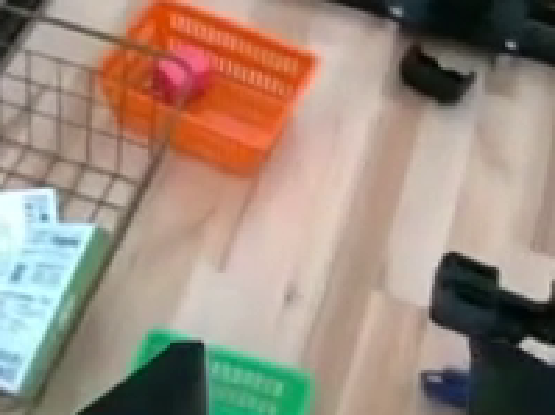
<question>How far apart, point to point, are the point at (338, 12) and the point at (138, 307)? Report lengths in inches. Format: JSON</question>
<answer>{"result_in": 14.6}</answer>
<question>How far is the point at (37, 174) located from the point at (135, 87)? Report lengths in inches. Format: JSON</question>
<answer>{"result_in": 4.2}</answer>
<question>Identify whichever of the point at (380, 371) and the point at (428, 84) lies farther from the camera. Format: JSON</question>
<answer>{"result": "point at (428, 84)"}</answer>
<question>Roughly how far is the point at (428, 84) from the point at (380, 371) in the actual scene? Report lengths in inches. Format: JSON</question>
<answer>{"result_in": 11.0}</answer>
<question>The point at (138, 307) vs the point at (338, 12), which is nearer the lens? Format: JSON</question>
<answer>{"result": "point at (138, 307)"}</answer>
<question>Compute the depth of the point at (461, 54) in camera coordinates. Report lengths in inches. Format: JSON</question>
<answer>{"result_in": 33.5}</answer>
